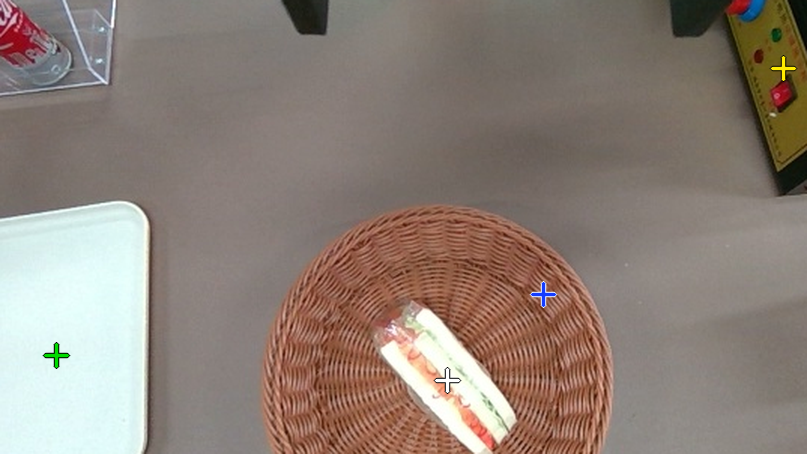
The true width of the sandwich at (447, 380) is five centimetres.
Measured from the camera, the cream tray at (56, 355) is fifty-five centimetres away.
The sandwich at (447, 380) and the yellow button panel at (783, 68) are forty-three centimetres apart.
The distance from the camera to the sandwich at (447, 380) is forty-four centimetres.
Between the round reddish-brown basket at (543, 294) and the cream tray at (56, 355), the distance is forty-six centimetres.
